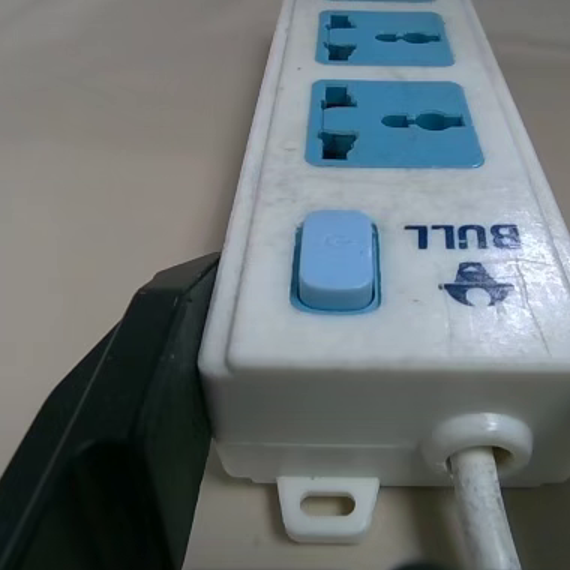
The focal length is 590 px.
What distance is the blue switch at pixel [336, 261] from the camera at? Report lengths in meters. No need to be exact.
0.08 m.
